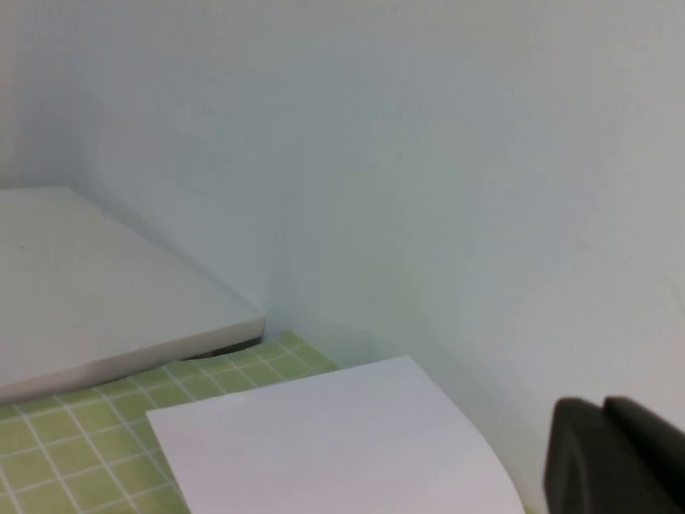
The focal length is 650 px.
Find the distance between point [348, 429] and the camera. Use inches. 22.6 inches
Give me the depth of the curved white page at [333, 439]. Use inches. 22.1 inches
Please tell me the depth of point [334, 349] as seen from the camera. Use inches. 31.7 inches
